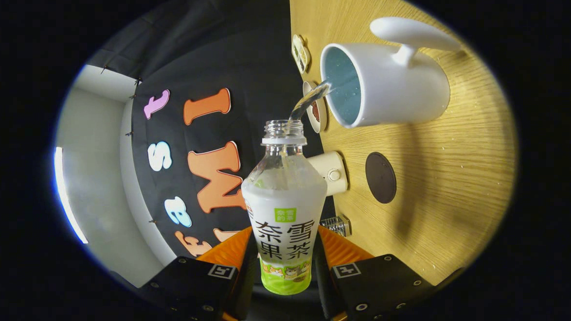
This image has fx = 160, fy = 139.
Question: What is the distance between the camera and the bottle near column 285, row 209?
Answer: Its depth is about 0.087 m.

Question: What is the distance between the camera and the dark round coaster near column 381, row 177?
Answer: Its depth is about 0.240 m.

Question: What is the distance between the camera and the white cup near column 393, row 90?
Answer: Its depth is about 0.081 m.

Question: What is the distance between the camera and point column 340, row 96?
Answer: Its depth is about 0.125 m.

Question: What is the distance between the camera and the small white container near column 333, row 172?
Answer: Its depth is about 0.386 m.

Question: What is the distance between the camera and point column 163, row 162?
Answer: Its depth is about 0.751 m.

